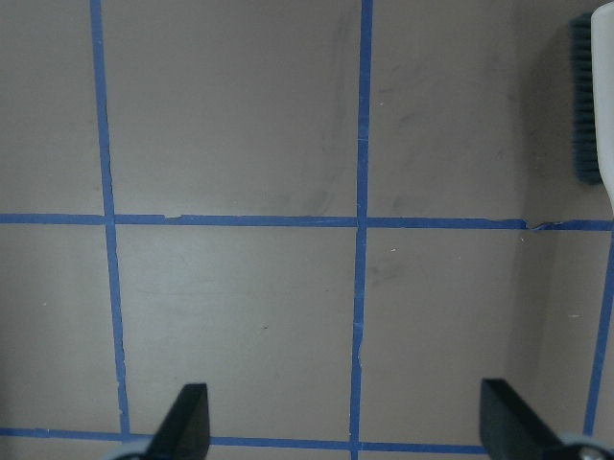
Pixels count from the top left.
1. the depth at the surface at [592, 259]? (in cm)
42.0 centimeters.
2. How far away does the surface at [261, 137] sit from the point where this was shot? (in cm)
41.4 centimeters.
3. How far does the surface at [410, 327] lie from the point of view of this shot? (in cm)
44.1 centimeters.
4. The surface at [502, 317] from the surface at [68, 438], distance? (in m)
0.479 meters.
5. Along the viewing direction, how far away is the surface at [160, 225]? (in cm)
43.4 centimeters.
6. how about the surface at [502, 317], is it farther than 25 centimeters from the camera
Yep.
